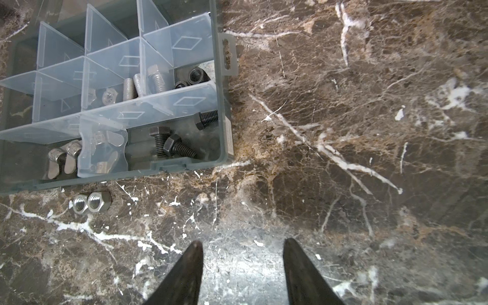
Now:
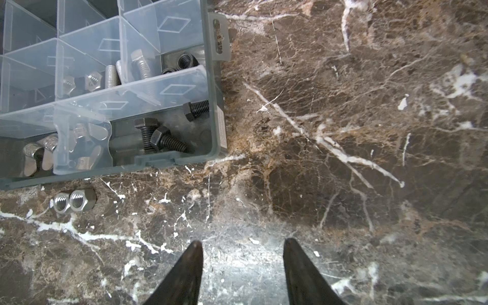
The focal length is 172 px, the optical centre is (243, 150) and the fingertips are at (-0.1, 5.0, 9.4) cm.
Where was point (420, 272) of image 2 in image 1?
[420, 277]
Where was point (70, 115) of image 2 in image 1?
[93, 124]
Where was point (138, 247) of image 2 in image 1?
[149, 247]
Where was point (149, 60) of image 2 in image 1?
[164, 74]
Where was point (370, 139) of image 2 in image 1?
[369, 147]
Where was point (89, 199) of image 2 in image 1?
[106, 201]
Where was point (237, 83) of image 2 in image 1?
[243, 94]
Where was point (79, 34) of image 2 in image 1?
[104, 52]
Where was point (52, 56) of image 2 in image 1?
[79, 71]
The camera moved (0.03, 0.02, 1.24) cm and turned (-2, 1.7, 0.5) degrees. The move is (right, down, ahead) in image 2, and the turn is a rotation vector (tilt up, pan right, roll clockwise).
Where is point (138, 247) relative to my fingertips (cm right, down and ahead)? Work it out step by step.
In image 1: (149, 247)
Lens distortion: small
With the camera's turn undone = (149, 247) rotated by (2, -1.7, -0.5) degrees = (145, 242)
Parallax in x = 145 − 138 = 7 px, too small to triangulate
Estimated depth ≈ 19.2 cm
Right of the camera ≈ -11.8 cm
Down from the camera ≈ 10.2 cm
From the fingertips = (right, down, depth) − fingertips = (-11.8, 10.2, 19.2) − (-0.1, 5.0, 9.4) = (-11.7, 5.2, 9.8) cm
Would the fingertips close on that exact spot? no
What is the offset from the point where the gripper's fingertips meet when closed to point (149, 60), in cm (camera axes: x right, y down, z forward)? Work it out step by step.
In image 1: (164, 74)
Lens distortion: small
With the camera's turn undone = (164, 74) rotated by (2, -1.7, -0.5) degrees = (156, 66)
Parallax in x = 156 − 149 = 7 px, too small to triangulate
Estimated depth ≈ 18.0 cm
Right of the camera ≈ -9.9 cm
Down from the camera ≈ -8.9 cm
From the fingertips = (right, down, depth) − fingertips = (-9.9, -8.9, 18.0) − (-0.1, 5.0, 9.4) = (-9.8, -13.9, 8.6) cm
Would the fingertips close on that exact spot? no
